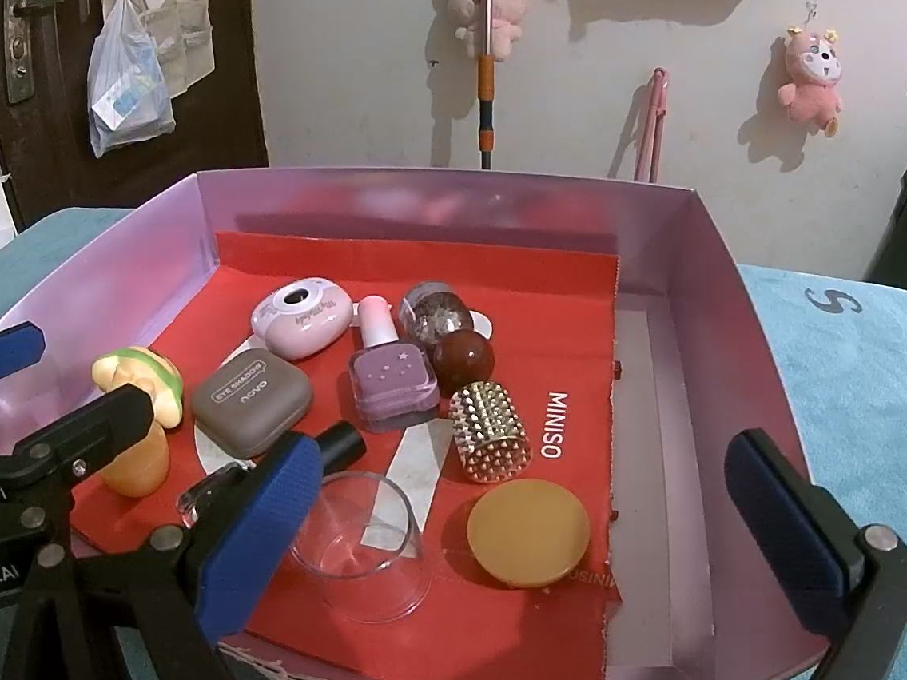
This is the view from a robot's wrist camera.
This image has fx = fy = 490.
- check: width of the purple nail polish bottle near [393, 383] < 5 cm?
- Yep
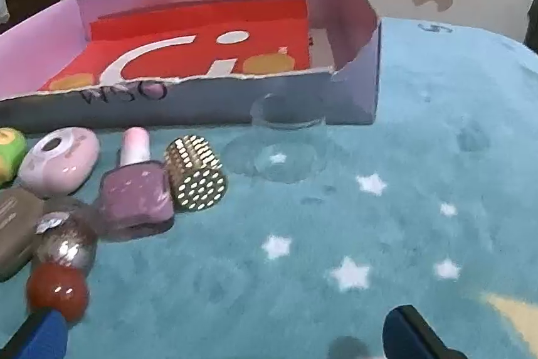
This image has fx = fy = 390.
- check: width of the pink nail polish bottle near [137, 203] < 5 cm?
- Yep
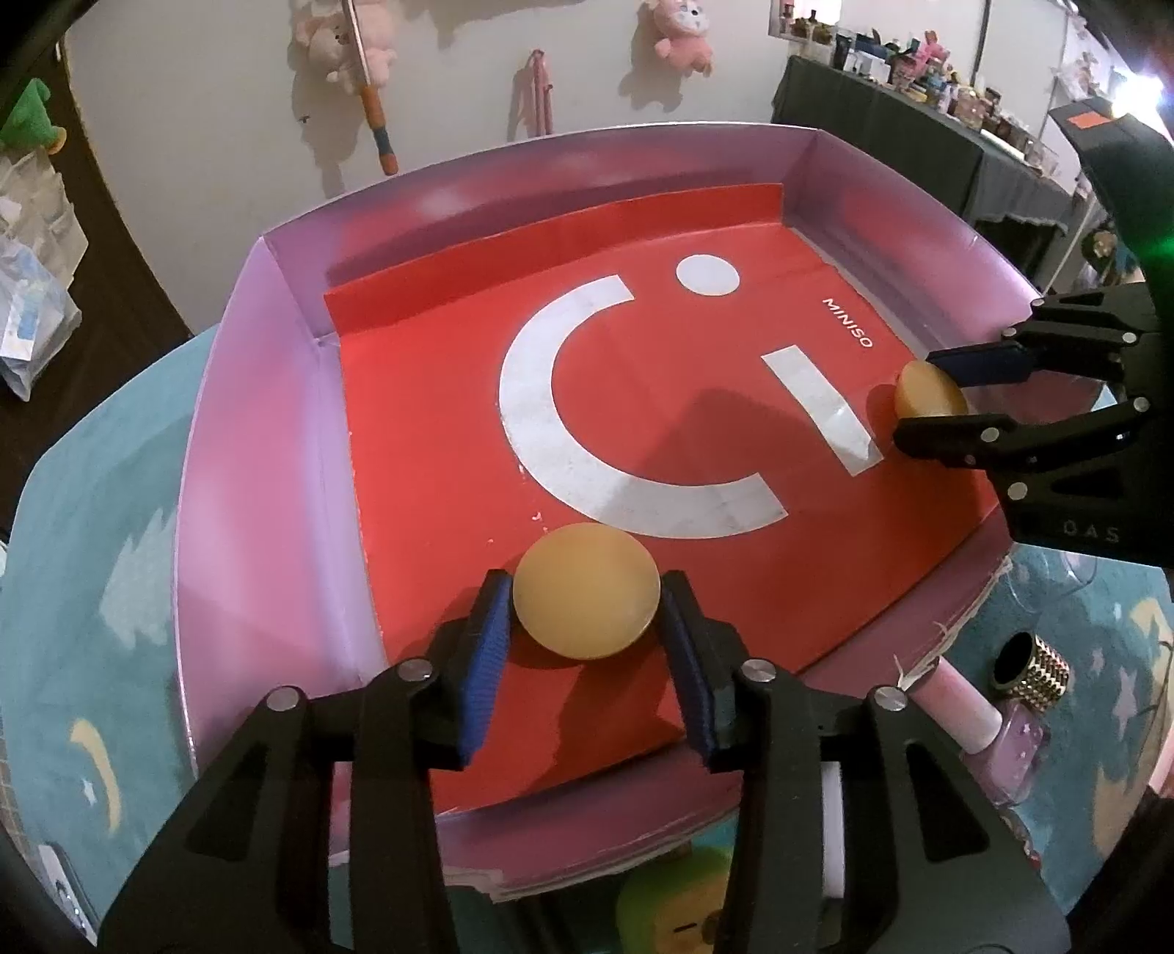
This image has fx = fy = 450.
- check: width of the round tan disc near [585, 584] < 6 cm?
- Yep
